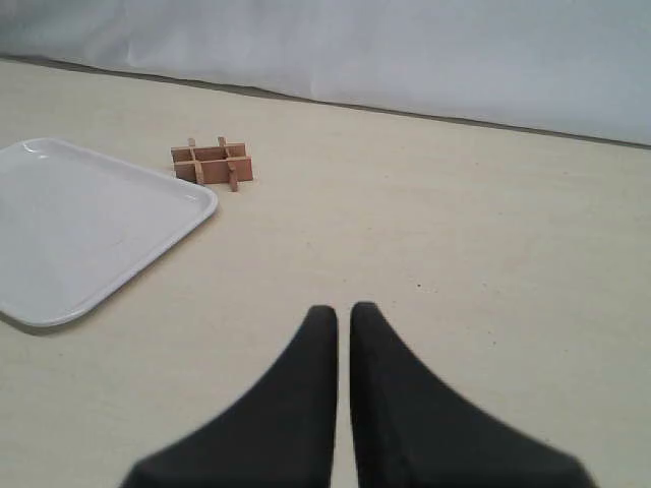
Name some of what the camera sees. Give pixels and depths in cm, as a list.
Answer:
- tray (82, 224): 44.2 cm
- puzzle (212, 164): 49.8 cm

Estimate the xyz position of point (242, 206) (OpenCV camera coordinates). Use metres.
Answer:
(-0.078, -0.016, 0.477)

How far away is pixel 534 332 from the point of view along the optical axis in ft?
1.20

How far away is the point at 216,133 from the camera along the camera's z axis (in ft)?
1.97

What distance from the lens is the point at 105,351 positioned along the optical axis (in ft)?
1.09

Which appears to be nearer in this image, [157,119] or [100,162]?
[100,162]

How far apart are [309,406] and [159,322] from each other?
308mm

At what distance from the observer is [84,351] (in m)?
0.33

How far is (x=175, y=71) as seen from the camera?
0.70 m

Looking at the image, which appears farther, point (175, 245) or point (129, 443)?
point (175, 245)

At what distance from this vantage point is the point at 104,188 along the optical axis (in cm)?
49.0

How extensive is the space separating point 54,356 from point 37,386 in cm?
2.4

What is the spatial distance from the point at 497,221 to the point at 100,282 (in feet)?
1.15

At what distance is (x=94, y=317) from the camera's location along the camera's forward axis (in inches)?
13.99

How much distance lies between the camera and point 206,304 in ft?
1.22

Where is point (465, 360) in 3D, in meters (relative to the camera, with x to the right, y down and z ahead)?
(0.095, 0.092, 0.341)

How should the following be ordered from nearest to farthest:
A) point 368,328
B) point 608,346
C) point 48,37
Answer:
point 368,328, point 608,346, point 48,37

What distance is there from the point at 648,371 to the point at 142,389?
1.084 ft
